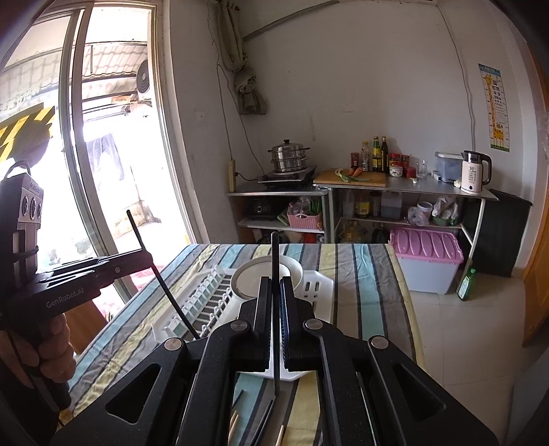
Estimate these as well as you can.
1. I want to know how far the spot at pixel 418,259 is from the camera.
1.05 meters
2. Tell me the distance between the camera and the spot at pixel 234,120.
1.48 meters
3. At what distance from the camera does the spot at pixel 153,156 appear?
2.45 meters
